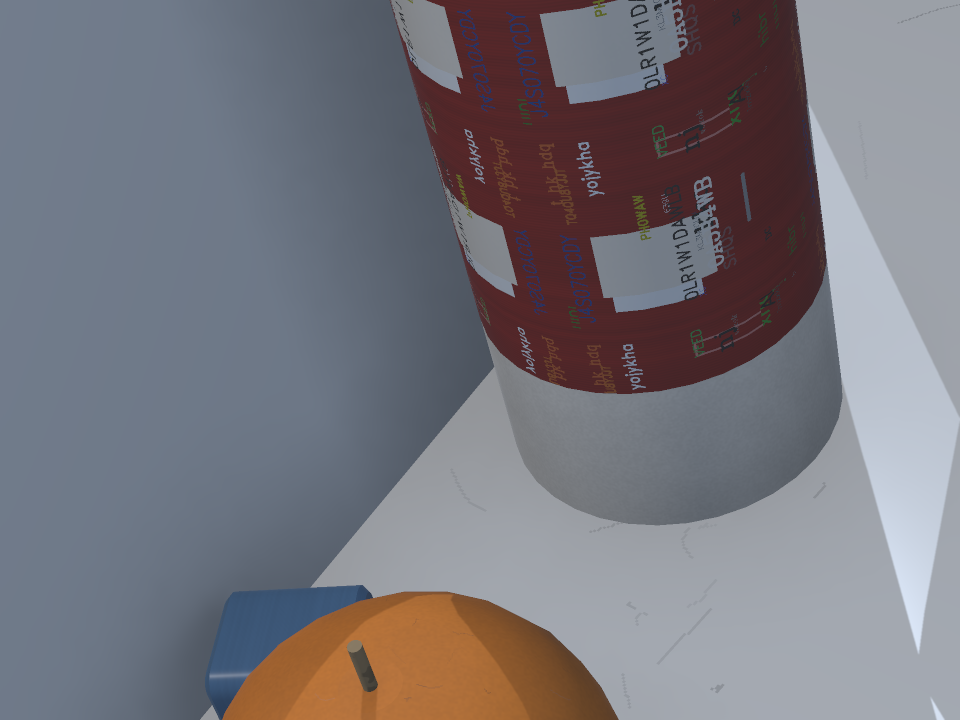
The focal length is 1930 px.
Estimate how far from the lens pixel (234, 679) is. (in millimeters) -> 379 millimetres
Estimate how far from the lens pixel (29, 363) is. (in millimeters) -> 341 millimetres
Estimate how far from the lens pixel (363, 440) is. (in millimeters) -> 430 millimetres
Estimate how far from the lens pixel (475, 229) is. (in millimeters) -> 383 millimetres
